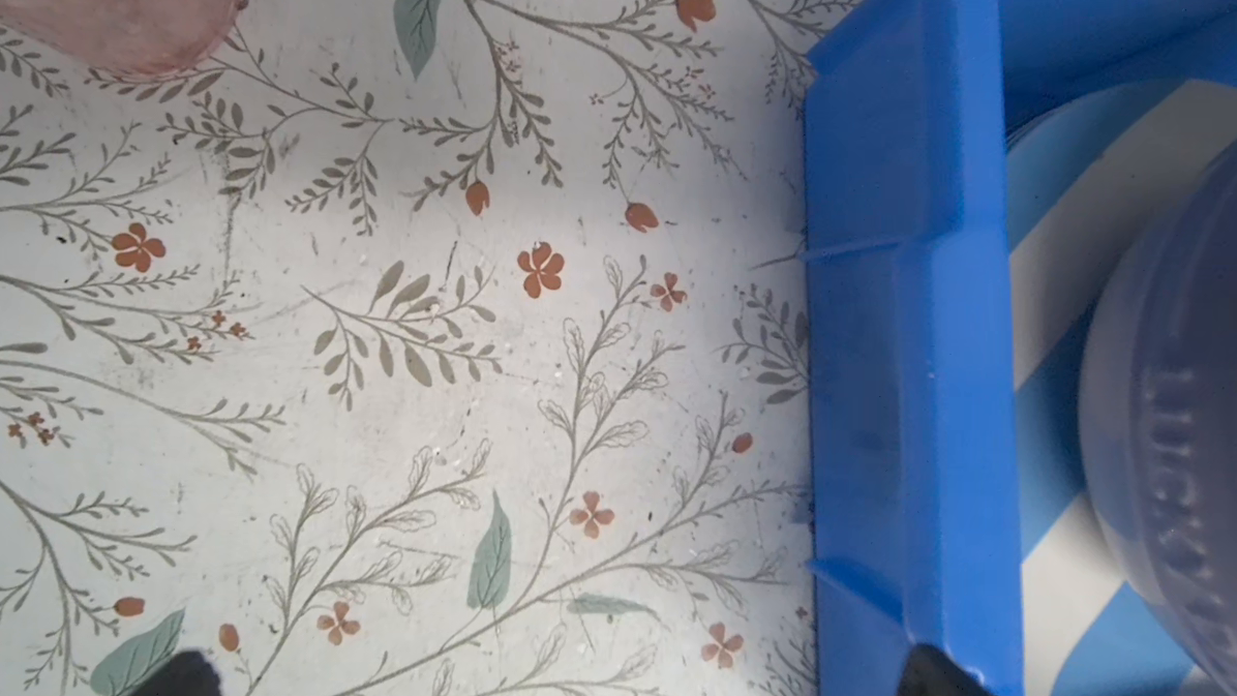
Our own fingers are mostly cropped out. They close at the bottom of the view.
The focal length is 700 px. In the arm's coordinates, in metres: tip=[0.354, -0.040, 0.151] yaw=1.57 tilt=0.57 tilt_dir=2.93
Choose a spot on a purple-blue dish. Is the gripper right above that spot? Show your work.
Purple-blue dish: pixel (1171, 465)
Going straight down, the gripper lands at: (487, 496)
Error right in the image ~ 0.146 m
Error up in the image ~ 0.020 m
Image right, in the arm's axes = (cos(yaw), sin(yaw)) = (cos(1.57), sin(1.57)) = (0.001, 1.000)
Image up, in the arm's axes = (-sin(yaw), cos(yaw)) = (-1.000, 0.001)
Move = error right * image right + error up * image up = 0.146 * (0.001, 1.000) + 0.020 * (-1.000, 0.001) = (-0.020, 0.146) m
Goal = tip + move = (0.354, -0.040) + (-0.020, 0.146) = (0.334, 0.106) m
Distance to move = sqrt((-0.020)**2 + 0.146**2) = 0.147 m
Lined up (within 0.02 m)? 0.147 >= 0.02, so no
